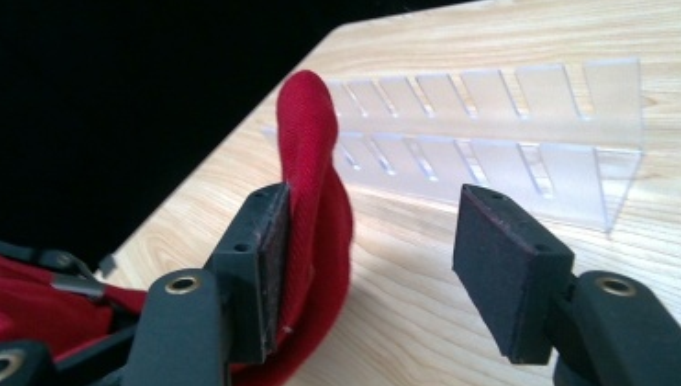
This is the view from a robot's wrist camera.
sensor-to-pixel [357, 83] distance: 355 millimetres
sensor-to-pixel [415, 351] distance: 228 millimetres
sensor-to-pixel [200, 203] distance: 504 millimetres
sensor-to-pixel [399, 318] distance: 248 millimetres
